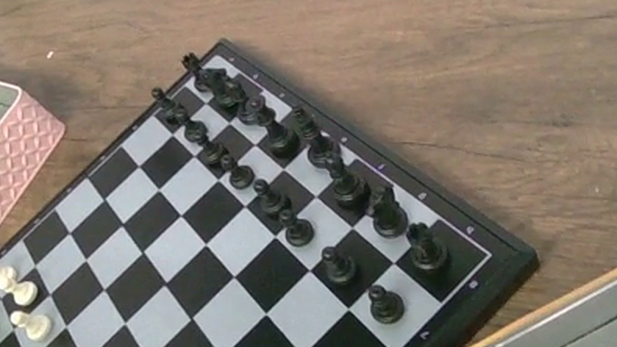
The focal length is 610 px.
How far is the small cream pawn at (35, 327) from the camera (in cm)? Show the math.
Real size ≈ 2.3 cm
Endpoints: (12, 323), (50, 330)
Apparent size = √((50 − 12)² + (330 − 323)²) = 39 px
Distance = focal length × real size / apparent size = 610 × 2.3 / 39 = 36.0 cm
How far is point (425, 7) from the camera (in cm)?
40.6
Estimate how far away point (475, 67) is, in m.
0.36
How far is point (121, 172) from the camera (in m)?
0.42
